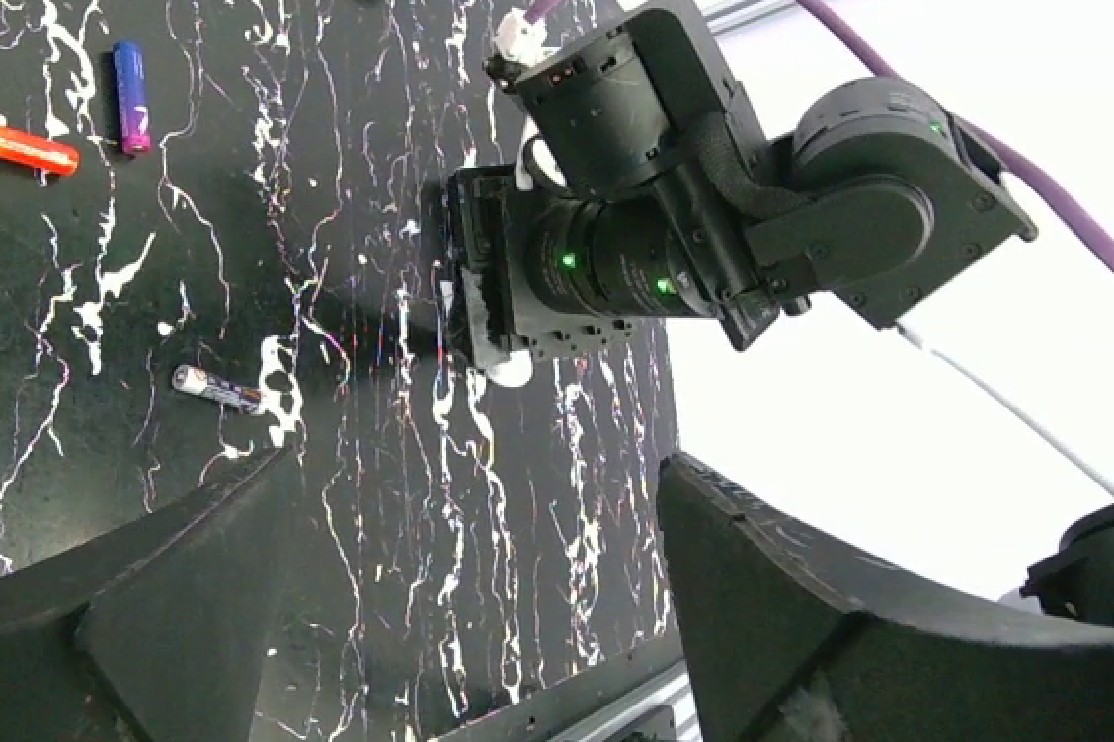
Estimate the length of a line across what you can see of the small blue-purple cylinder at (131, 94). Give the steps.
Actual size: about 4.6 cm
Edges: (126, 41), (137, 153)
Size in pixels = sqrt((137 - 126)^2 + (153 - 41)^2) = 113 px
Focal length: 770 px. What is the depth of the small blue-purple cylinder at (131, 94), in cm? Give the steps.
Distance from the camera = focal length * actual size / size in pixels = 770 * 4.6 / 113 = 31.3 cm
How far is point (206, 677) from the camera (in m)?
0.101
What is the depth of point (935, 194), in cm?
24.7
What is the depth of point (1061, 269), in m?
0.720
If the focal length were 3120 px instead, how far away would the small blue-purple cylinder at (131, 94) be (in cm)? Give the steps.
Distance from the camera = focal length * actual size / size in pixels = 3120 * 4.6 / 113 = 127.0 cm
